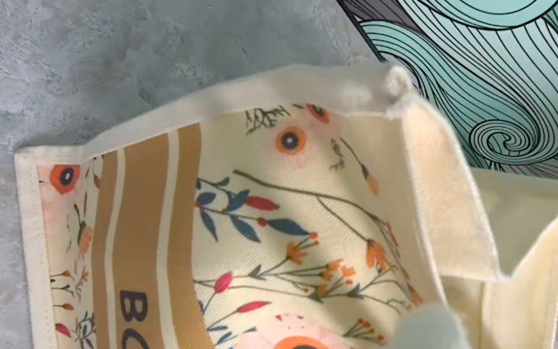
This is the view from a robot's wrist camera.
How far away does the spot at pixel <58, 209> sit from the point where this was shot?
0.338 metres
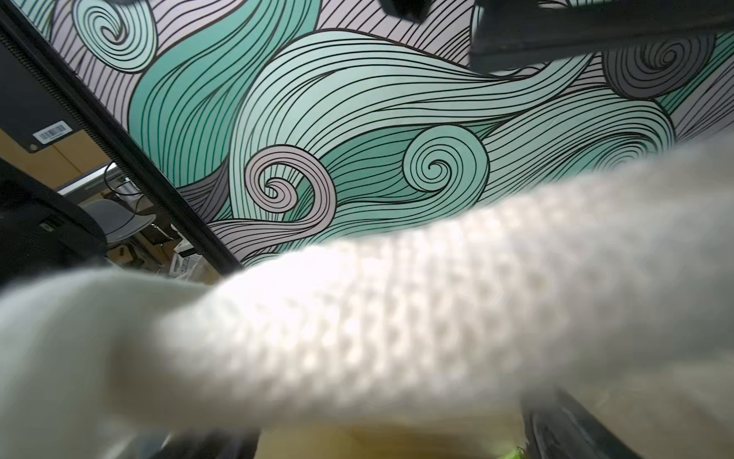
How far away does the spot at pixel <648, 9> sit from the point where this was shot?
0.067 metres
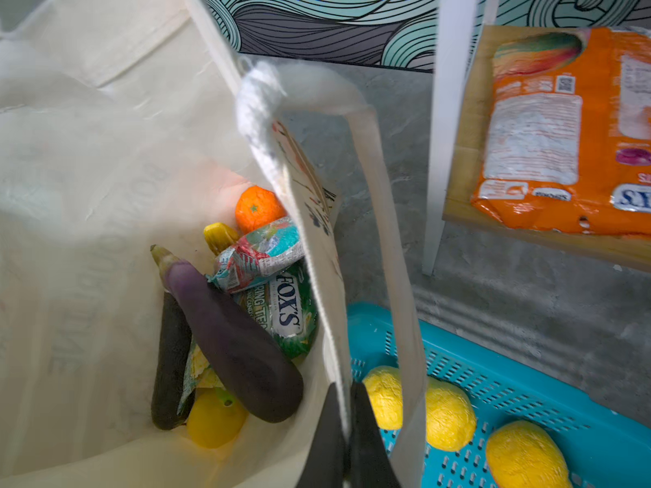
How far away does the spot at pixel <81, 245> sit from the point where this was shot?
0.238 metres
